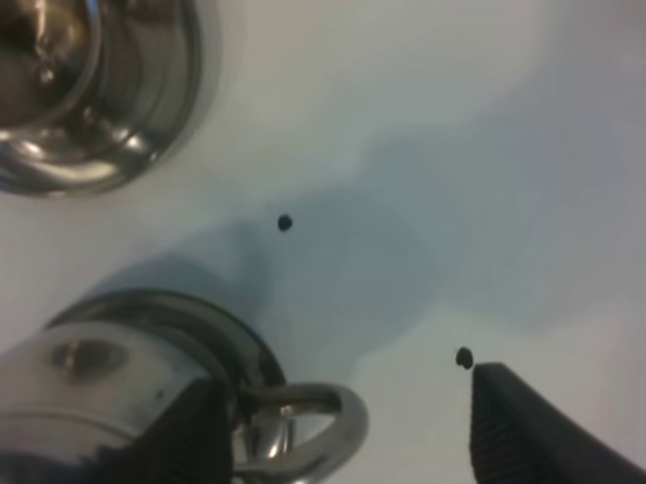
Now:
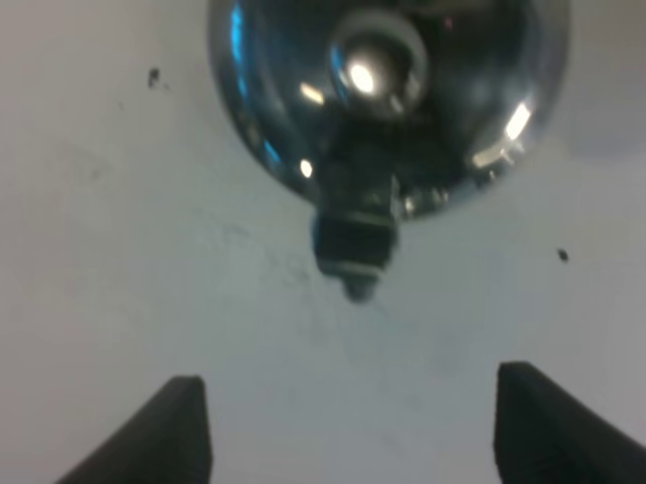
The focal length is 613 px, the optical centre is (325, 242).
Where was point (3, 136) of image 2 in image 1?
out of view
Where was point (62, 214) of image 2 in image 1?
out of view
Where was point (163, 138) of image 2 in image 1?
out of view
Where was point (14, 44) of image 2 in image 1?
out of view
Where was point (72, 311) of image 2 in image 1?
out of view
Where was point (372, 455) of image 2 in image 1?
out of view
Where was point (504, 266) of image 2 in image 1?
out of view
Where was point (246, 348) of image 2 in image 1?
out of view
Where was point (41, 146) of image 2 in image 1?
out of view
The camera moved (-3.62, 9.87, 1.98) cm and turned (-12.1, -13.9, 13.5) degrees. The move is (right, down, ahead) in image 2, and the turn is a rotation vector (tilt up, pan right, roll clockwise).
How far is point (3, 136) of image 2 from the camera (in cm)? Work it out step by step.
Match in image 1: out of view, so can't triangulate
Depth by eye: about 24.6 cm
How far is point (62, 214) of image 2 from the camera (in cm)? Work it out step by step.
Match in image 1: out of view, so can't triangulate
Depth by eye: about 25.0 cm
